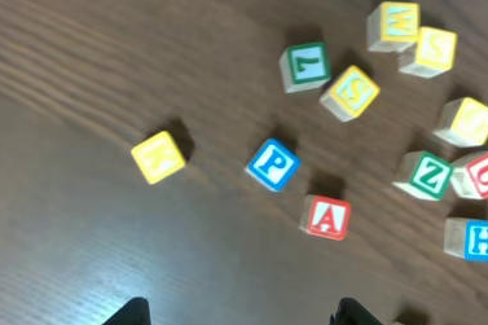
Pushing the yellow block at (475, 117) over toward the blue block at (275, 165): left or right, camera view?
=> Left.
If this photo were rotated 180 degrees, which side of the yellow block at (475, 117) would the blue block at (275, 165) be on: left or right?
=> Right.
